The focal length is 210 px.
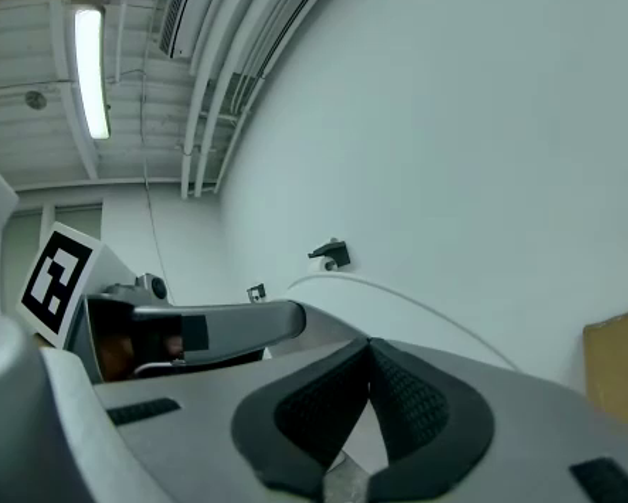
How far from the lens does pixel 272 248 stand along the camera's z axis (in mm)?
1512

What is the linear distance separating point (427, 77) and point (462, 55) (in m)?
0.128

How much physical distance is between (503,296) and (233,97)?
214.0 cm

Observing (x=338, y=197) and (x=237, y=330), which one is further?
(x=338, y=197)

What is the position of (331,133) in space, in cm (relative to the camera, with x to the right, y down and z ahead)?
(5.7, -52.2, 87.4)

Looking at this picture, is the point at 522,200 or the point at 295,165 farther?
the point at 295,165

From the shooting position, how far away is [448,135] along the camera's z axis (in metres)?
0.461

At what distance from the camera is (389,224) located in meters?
0.687

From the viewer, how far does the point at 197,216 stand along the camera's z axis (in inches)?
106.38

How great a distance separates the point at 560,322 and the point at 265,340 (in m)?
0.623

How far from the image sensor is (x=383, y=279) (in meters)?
0.744

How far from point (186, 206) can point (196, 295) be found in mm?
1119

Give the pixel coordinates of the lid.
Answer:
[411,303]

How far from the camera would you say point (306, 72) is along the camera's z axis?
3.224ft

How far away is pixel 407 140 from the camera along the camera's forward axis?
1.886 feet

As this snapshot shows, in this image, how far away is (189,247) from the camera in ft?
8.400

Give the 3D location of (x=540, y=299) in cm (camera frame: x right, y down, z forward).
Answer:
(52.2, 13.2, 32.4)

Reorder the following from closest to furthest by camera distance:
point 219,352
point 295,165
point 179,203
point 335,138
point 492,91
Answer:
1. point 219,352
2. point 492,91
3. point 335,138
4. point 295,165
5. point 179,203
